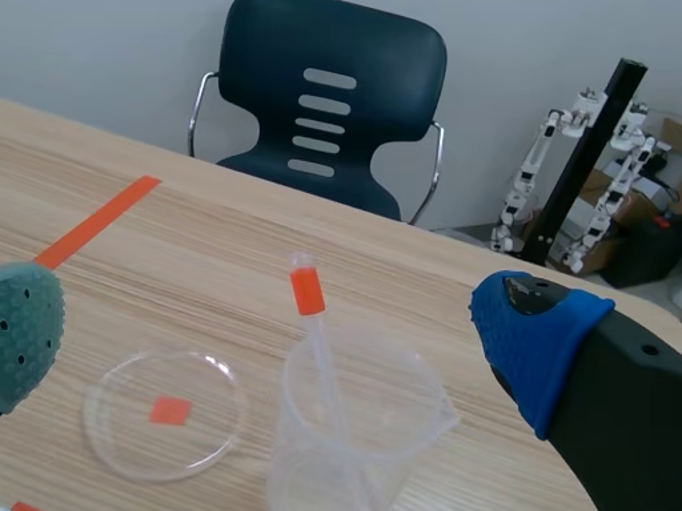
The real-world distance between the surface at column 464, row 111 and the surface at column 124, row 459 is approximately 157.8 centimeters.
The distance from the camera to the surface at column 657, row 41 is 175.0 centimeters.
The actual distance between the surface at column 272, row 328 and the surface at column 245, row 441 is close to 10.0 centimeters.
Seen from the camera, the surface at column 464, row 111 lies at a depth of 166.2 centimeters.
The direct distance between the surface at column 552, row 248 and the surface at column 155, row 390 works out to 190.5 centimeters.
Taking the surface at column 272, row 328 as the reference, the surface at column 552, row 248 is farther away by 160.2 centimeters.
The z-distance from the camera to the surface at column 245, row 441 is 30.4 centimeters.
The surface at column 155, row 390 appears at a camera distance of 31.8 centimeters.
